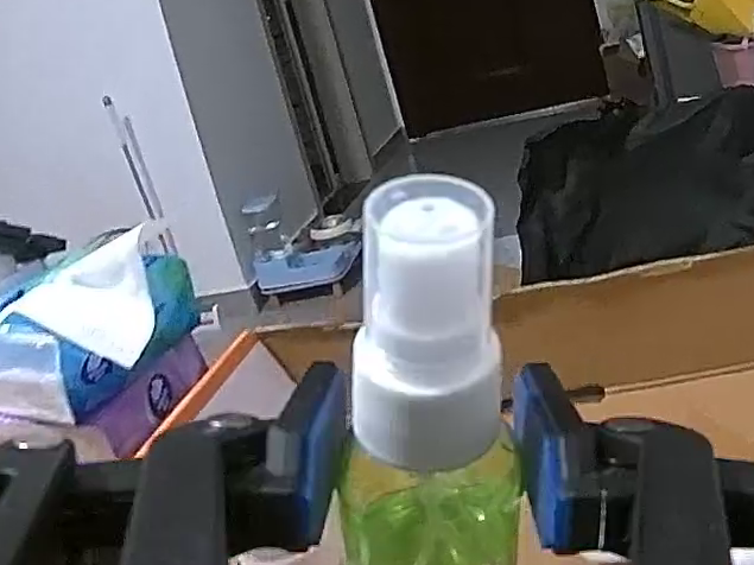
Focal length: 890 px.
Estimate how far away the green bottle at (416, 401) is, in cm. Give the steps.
Physical span ≈ 2.0 cm
Edges: (350, 401), (499, 401)
Apparent span = 499 - 350 = 149 px
Depth = focal length × physical span / apparent span = 890 × 2.0 / 149 = 11.9 cm
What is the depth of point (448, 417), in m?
0.114
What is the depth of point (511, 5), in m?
4.689
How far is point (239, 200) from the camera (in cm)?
301.5
